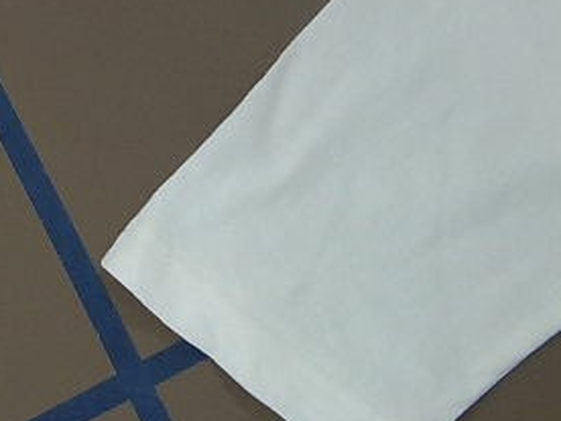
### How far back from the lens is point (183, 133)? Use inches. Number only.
13.7

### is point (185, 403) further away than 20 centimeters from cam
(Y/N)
Y

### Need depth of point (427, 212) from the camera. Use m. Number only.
0.349

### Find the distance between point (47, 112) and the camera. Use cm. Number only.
34.2

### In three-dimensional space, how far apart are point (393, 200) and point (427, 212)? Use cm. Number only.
1.3

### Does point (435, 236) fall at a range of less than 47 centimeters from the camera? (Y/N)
Y

